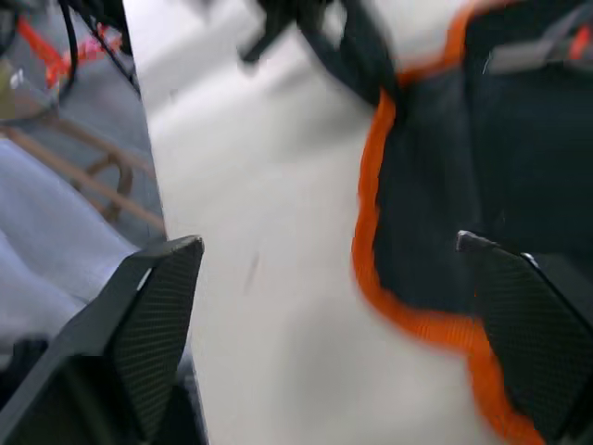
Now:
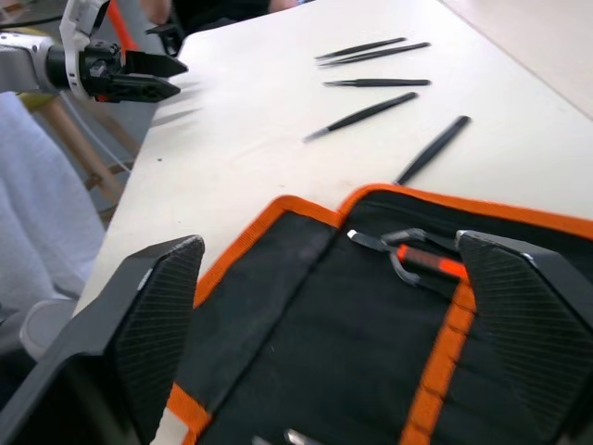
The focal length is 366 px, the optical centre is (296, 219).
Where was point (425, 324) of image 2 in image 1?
out of view
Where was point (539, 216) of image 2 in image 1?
out of view
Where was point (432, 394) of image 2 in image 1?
out of view
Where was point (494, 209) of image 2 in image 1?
out of view
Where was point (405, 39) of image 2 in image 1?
out of view
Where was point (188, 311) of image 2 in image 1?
on the gripper
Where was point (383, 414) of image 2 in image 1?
out of view
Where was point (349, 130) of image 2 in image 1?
out of view
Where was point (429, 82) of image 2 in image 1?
out of view
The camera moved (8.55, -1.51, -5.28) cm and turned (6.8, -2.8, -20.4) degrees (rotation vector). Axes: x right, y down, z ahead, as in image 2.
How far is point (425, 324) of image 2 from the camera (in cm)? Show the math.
In image 1: out of view, so can't triangulate
Estimated depth ≈ 18.2 cm
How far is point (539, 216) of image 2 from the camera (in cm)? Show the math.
In image 1: out of view, so can't triangulate
Estimated depth ≈ 20.3 cm
